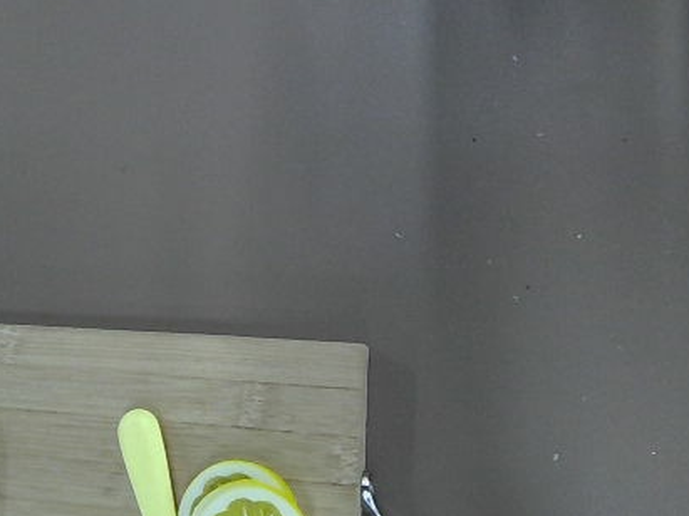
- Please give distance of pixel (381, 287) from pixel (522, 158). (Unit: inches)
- Approx. 3.6 inches.
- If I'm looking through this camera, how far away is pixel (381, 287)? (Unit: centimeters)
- Approx. 38.2 centimeters.
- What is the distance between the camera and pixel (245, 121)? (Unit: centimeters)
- Approx. 40.0 centimeters.
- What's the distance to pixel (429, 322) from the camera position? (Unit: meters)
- Approx. 0.377 meters.
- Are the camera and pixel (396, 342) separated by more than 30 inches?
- No.
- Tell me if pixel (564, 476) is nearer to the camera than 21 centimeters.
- No.
